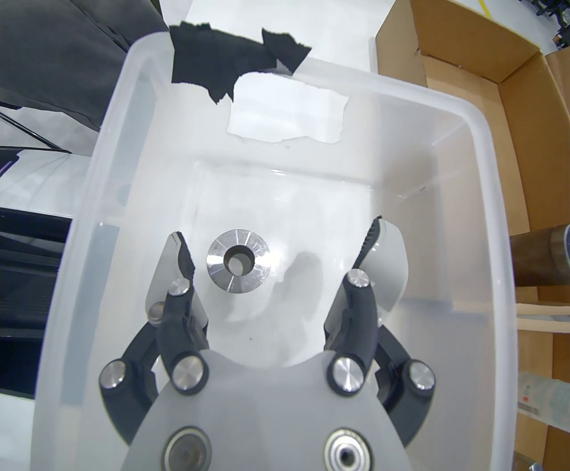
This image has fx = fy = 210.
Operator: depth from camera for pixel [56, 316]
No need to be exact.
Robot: 7 cm
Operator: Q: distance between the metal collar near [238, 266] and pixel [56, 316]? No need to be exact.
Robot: 8 cm
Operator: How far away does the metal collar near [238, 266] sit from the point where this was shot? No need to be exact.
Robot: 13 cm
